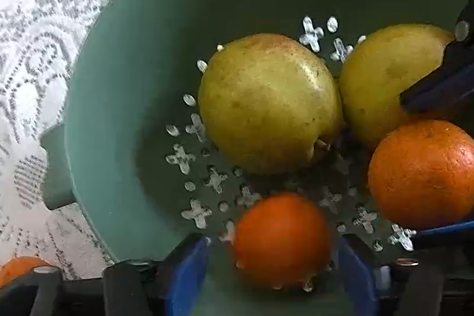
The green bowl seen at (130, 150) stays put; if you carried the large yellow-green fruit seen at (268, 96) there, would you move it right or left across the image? left
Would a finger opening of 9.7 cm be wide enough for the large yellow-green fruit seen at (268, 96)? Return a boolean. True
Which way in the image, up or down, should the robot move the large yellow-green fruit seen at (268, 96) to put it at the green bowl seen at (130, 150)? down
